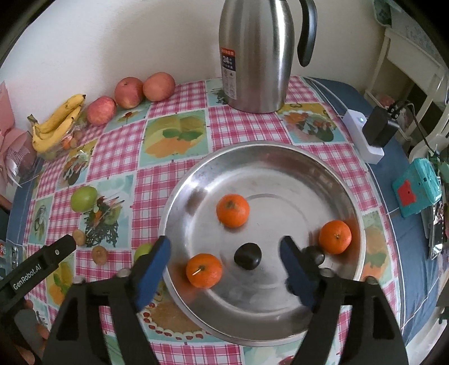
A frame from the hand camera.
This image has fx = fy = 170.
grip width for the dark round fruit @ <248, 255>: 2.7 centimeters
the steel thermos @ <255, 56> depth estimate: 19.0 centimeters
